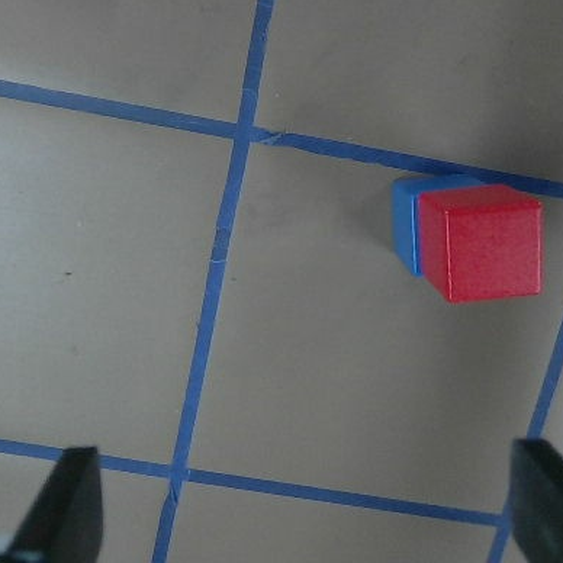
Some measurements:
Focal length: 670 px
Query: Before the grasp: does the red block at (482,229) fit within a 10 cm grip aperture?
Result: yep
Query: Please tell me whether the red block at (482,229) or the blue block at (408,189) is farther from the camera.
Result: the blue block
